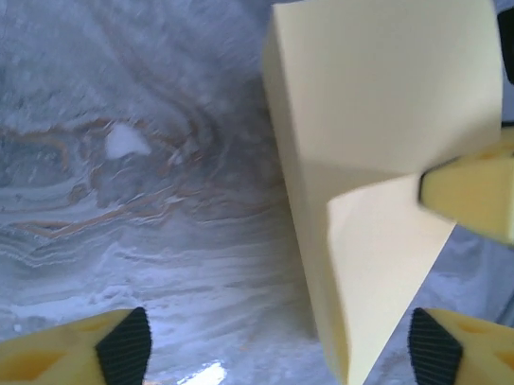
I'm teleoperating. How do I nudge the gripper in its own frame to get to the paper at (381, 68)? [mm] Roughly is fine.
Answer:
Right 44mm, up 50mm, forward 98mm.
